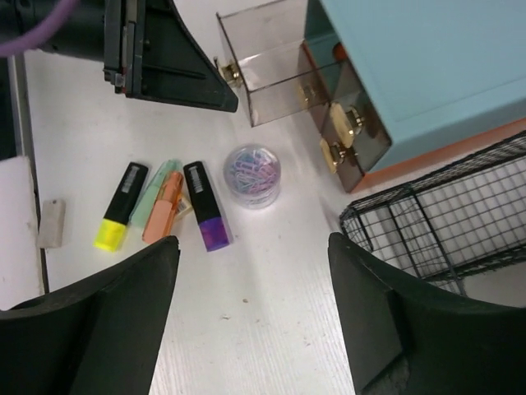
1. Using clock directions with 12 straight ahead, is the gold knob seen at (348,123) nearer 9 o'clock or 3 o'clock for someone behind the camera facing the same way?
3 o'clock
2. If the yellow cap seen at (110,234) stays put and the gold knob is nudged so they touch, which way is the gold knob nudged, right or left, as the camera sees it?
Left
